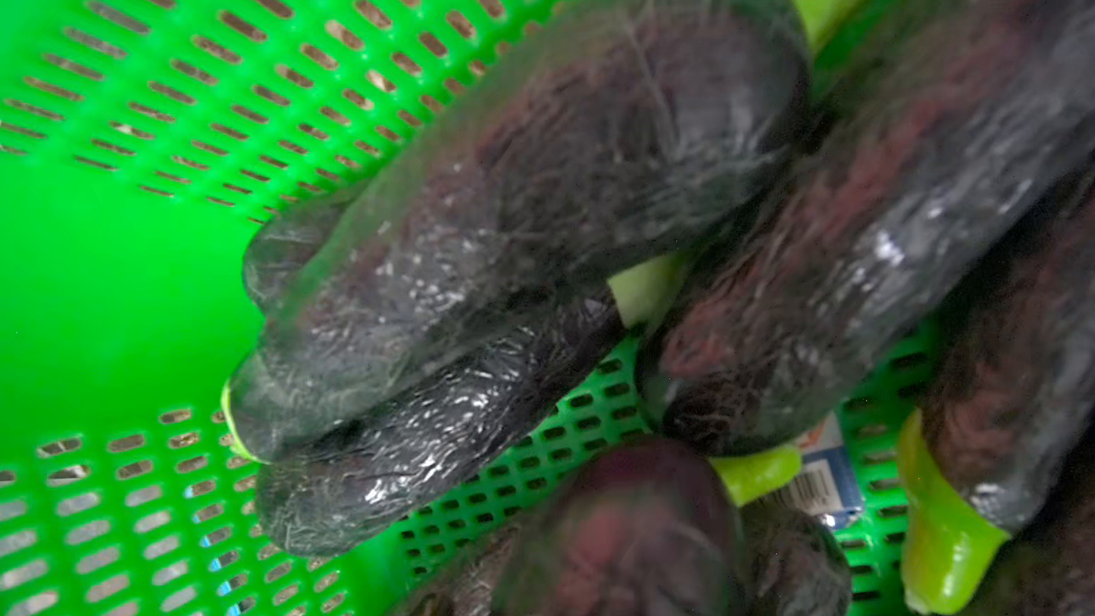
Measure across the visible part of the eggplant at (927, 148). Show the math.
Physical span ~ 3.5 cm
Endpoints: (849, 68), (1008, 230)
Span in pixels = sqrt((1008 - 849)**2 + (230 - 68)**2) = 227 px
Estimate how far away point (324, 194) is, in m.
0.119
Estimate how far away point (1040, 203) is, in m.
0.078
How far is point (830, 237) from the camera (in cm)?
7.4
